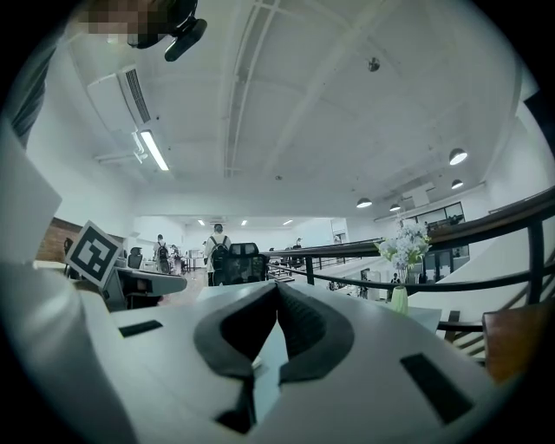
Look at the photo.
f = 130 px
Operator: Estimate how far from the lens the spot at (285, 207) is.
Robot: approx. 13.8 feet
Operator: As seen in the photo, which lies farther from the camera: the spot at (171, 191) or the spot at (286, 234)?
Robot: the spot at (286, 234)
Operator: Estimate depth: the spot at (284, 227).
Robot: approx. 18.8 feet
